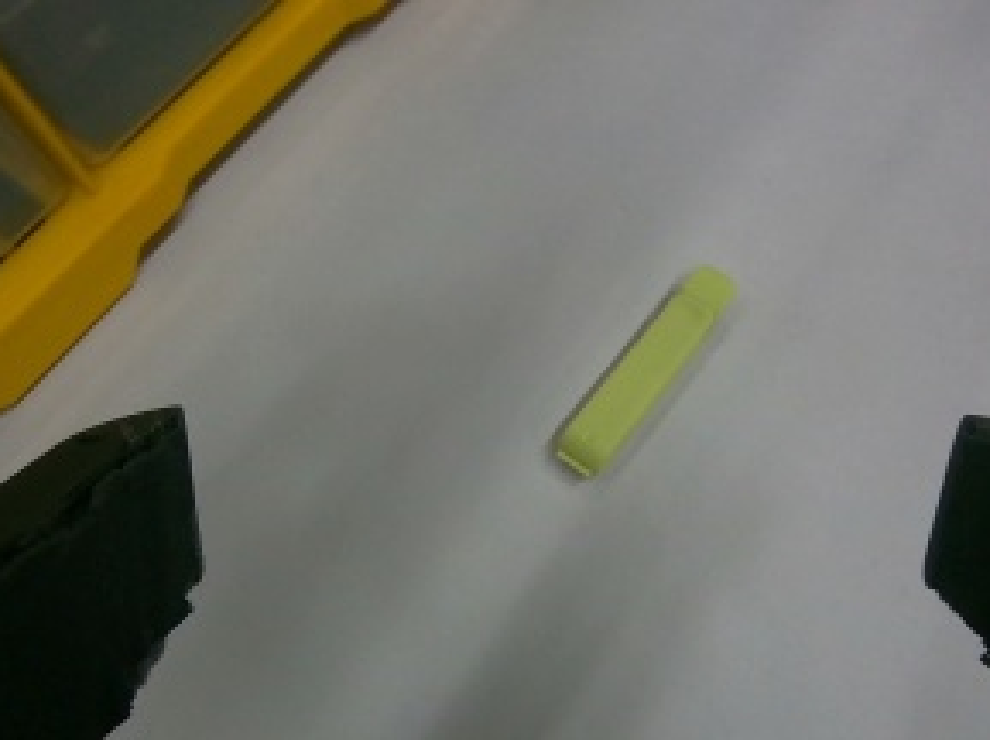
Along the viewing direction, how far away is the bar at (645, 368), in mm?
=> It's about 196 millimeters away.
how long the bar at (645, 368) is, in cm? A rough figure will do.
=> Looks like 7 centimeters.
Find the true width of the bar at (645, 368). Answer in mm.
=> Close to 14 millimeters.
